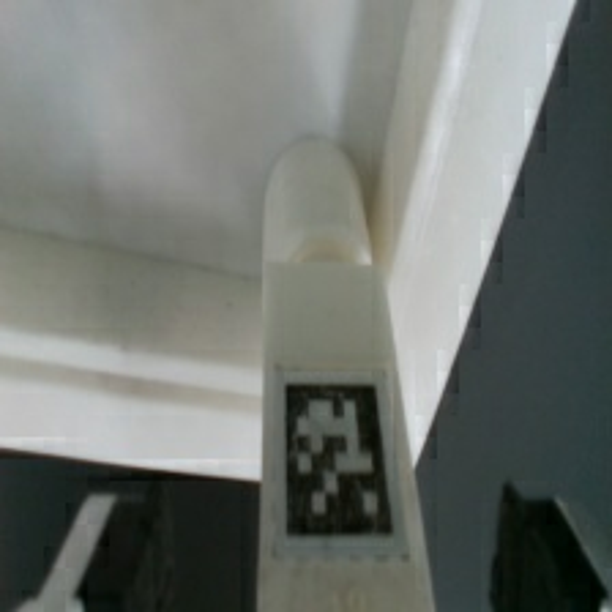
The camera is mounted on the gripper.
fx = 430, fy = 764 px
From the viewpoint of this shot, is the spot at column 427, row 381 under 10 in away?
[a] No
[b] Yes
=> [b]
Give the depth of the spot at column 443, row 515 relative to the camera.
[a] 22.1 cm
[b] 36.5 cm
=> [a]
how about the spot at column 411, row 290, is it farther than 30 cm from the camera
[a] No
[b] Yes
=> [a]
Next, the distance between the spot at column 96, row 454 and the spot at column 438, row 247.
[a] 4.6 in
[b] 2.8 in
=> [a]
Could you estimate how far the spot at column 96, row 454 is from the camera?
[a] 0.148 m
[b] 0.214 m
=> [a]
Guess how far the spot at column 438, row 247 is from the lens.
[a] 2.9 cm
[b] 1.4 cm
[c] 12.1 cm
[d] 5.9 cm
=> [c]
